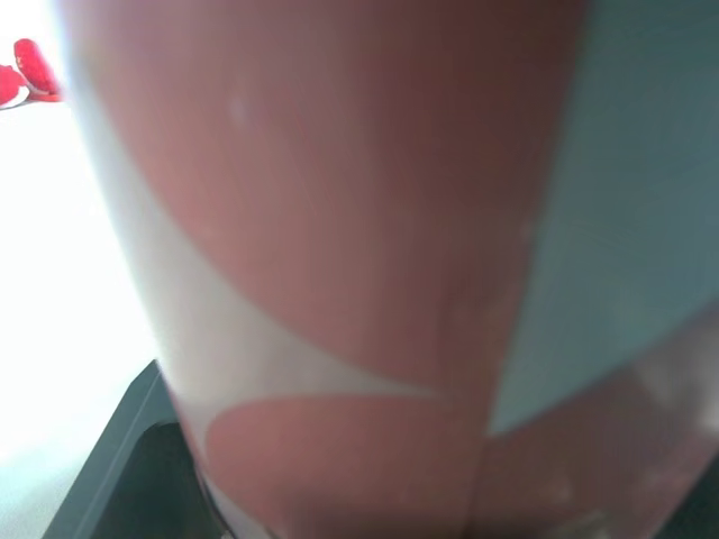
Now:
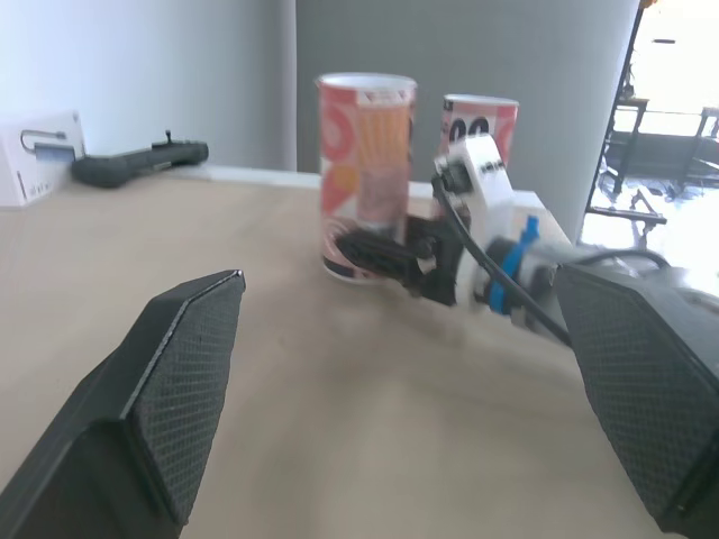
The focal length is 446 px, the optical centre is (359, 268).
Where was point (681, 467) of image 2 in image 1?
on the gripper
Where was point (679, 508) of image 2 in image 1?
on the gripper
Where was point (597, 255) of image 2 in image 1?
out of view
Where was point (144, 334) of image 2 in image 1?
on the gripper
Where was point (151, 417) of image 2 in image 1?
on the gripper
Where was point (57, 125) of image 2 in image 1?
out of view
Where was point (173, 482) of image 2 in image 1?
on the gripper
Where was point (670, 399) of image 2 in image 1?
on the gripper
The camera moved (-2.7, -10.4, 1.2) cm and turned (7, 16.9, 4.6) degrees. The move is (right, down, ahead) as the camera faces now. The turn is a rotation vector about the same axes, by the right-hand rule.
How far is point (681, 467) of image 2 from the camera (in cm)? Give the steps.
Match in image 1: it moves with the camera, so can't triangulate
Depth by eye: about 6.2 cm
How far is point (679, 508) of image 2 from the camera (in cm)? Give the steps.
Match in image 1: it moves with the camera, so can't triangulate
Depth by eye: about 6.3 cm
